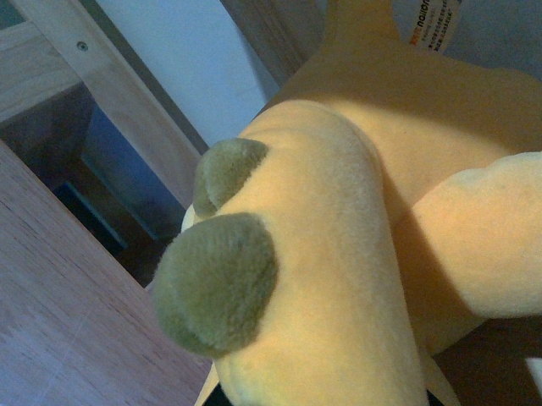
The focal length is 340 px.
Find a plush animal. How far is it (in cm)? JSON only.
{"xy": [340, 278], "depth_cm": 5.9}
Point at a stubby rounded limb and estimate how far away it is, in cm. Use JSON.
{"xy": [482, 244], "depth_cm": 9.5}
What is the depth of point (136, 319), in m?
0.16
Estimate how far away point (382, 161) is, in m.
0.11
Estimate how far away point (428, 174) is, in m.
0.11
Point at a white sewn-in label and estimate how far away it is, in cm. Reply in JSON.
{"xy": [434, 19], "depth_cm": 16.3}
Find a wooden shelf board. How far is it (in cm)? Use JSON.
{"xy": [59, 305], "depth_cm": 14.3}
